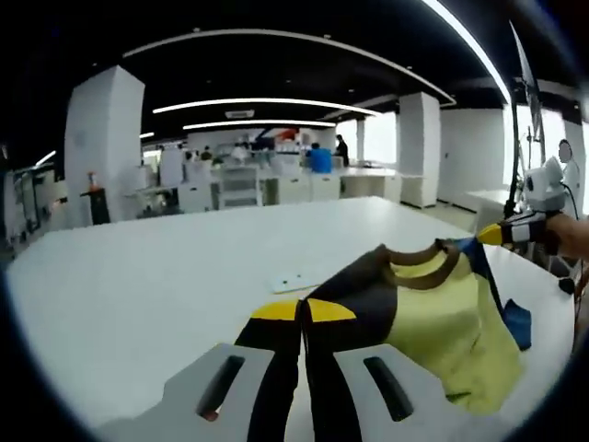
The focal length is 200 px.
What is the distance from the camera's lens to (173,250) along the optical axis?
18.42 inches

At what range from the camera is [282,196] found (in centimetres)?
223.2

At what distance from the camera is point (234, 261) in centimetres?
43.6

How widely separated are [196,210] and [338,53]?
3070 millimetres

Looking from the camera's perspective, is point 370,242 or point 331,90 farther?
point 331,90

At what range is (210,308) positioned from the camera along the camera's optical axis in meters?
0.280

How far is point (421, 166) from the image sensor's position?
330.8 cm

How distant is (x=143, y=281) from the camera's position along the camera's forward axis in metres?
0.320

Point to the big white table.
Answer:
[137, 277]

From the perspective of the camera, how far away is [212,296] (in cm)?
30.8

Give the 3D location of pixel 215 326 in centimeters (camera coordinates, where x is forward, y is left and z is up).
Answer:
(24.2, 13.2, -16.6)

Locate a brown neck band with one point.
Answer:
(445, 272)

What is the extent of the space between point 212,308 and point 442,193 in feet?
16.672

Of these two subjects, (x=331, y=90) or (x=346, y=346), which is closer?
(x=346, y=346)

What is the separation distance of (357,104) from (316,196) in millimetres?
3828

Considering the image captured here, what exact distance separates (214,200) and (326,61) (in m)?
2.867

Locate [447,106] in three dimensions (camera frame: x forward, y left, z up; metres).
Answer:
(3.127, -3.484, 2.650)

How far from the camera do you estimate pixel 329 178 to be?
2379mm

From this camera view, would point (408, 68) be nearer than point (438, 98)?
Yes
